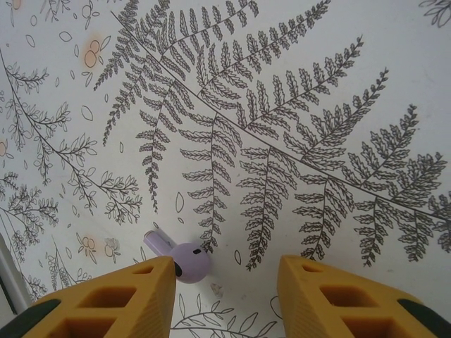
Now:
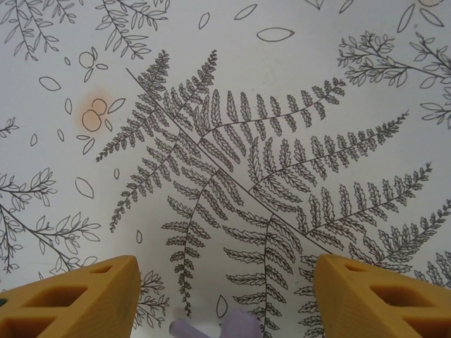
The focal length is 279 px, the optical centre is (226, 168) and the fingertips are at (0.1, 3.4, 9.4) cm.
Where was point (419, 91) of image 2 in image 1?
out of view
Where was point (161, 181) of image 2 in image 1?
[135, 98]
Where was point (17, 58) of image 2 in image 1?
[47, 22]
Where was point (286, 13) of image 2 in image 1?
out of view
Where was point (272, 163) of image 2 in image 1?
[215, 66]
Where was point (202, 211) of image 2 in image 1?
[164, 119]
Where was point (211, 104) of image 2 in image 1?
[168, 25]
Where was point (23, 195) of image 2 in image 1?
[52, 125]
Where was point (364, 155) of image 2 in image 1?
[295, 42]
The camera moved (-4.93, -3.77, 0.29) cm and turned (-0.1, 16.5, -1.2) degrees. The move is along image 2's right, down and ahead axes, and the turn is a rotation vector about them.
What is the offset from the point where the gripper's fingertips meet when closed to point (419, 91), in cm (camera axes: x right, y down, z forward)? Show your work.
Match in image 1: out of view, so can't triangulate
Depth: about 8.9 cm
Right of the camera: about 6.3 cm
Down from the camera: about -2.5 cm
Offset = (right, down, depth) - fingertips = (6.3, -2.5, 8.9) - (0.1, 3.4, 9.4) = (6.2, -5.9, -0.5) cm
Between the fingers? no
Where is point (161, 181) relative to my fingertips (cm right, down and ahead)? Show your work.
Match in image 1: (135, 98)
Lens distortion: small
With the camera's turn undone = (135, 98) rotated by (0.1, -16.5, 1.2) degrees = (36, 84)
Disparity in x = 36 - 161 = -125 px
Pixels from centre = 36 - 226 = -190 px
Depth = (focal length * move right - pixels from centre * move ahead) / disparity = (279 * (-4.93) - (-190) * 0.29) / (-125) = (-1375.47 - (-55.1)) / (-125) = -1320.37 / (-125) = 10.6 cm
Right of the camera = (x - centre x) * depth / focal length = (161 - 226) * 10.6 / 279 = -2.5 cm
Down from the camera = (y - centre y) * depth / focal length = (181 - 168) * 10.6 / 279 = 0.5 cm
Offset = (right, down, depth) - fingertips = (-2.5, 0.5, 10.6) - (0.1, 3.4, 9.4) = (-2.6, -2.9, 1.2) cm
Between the fingers? no
